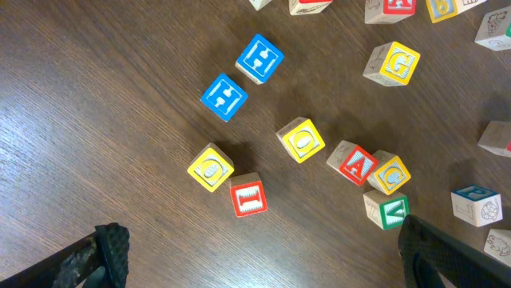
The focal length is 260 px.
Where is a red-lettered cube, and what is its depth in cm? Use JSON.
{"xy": [350, 159], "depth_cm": 24.3}
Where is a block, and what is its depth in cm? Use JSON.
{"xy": [211, 167], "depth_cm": 22.9}
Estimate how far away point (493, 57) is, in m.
0.28
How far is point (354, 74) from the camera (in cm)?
26.1
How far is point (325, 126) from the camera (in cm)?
26.7
